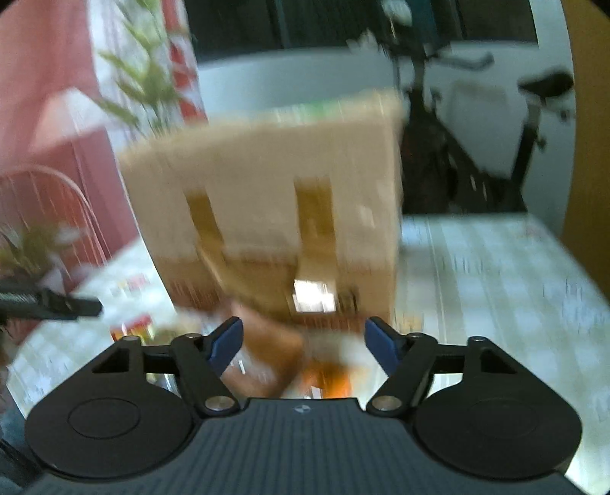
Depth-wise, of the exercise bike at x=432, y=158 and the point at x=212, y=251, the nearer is the point at x=212, y=251.
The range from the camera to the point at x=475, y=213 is 107.7 cm.
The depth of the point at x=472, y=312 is 27.6 cm.
